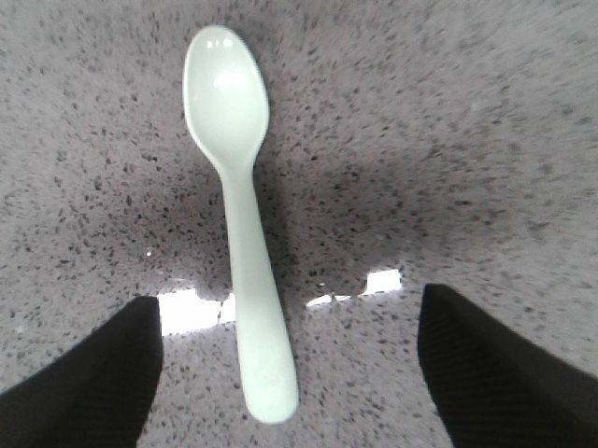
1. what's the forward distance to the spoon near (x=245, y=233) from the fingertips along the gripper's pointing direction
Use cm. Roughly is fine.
7 centimeters.
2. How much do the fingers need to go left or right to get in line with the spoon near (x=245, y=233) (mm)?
Left 16 millimeters.
